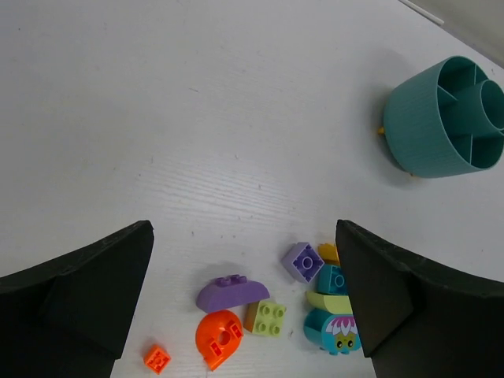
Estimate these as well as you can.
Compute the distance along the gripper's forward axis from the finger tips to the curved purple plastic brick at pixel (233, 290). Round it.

That'd be 3 cm.

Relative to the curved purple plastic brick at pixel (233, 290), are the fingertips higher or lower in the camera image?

The fingertips are higher in the camera image.

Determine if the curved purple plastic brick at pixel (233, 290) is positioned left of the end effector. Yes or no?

Yes.

